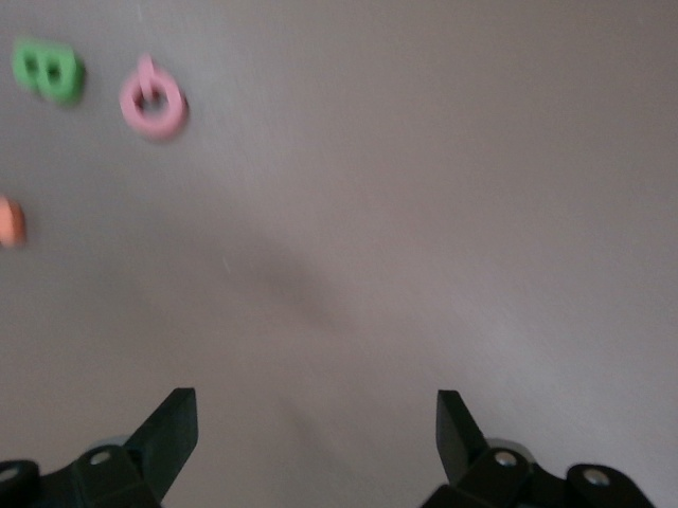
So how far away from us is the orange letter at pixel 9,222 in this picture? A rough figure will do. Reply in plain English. From the lens, the orange letter at pixel 9,222 is about 22 cm away.
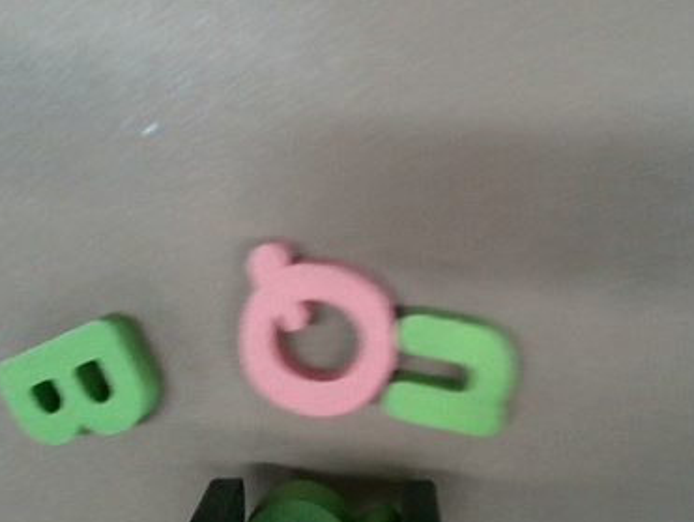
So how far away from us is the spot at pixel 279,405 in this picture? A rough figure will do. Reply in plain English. From the lens, the spot at pixel 279,405 is about 16 cm away.
